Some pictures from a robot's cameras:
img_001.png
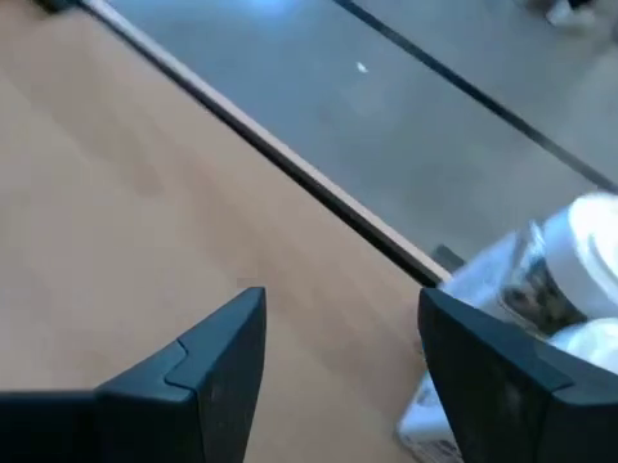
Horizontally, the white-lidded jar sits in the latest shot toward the right.
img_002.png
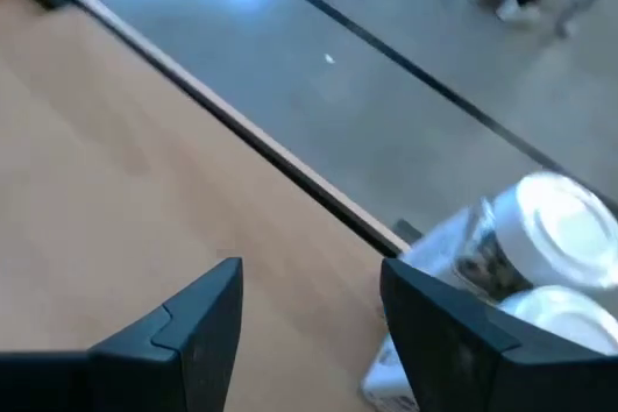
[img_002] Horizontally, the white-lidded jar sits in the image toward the right.
